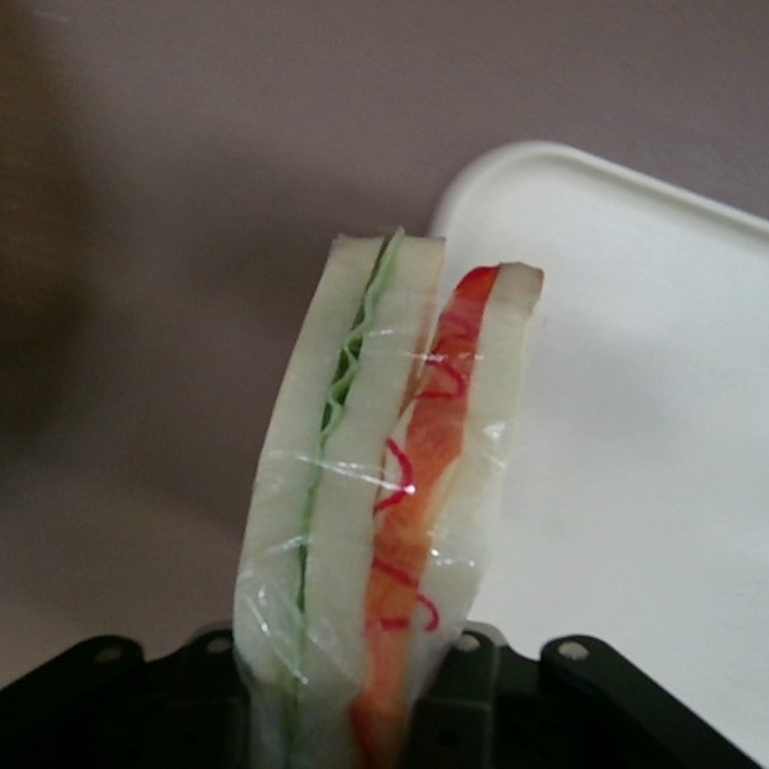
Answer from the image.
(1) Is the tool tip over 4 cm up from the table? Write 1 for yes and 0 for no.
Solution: 1
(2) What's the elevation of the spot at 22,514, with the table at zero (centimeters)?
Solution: 0.0
